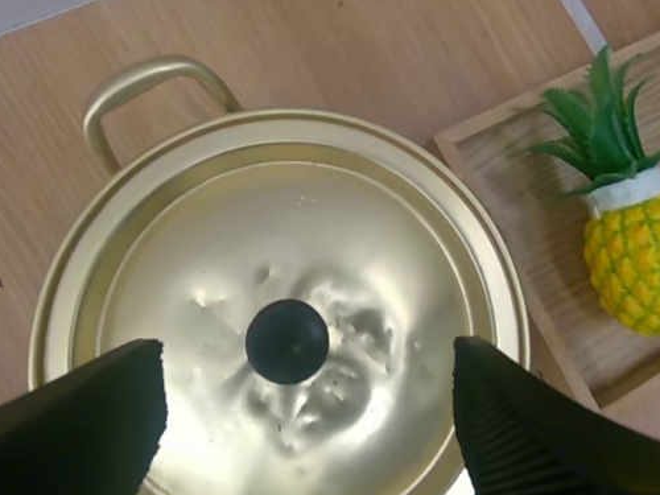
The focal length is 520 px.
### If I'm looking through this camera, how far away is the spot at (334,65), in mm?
280 millimetres

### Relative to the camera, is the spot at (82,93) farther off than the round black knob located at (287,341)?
yep

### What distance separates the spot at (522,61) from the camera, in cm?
28.7 centimetres

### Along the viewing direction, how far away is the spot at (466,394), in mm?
105 millimetres

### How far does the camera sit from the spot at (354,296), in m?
0.186 metres

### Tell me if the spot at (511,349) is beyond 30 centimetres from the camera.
nope

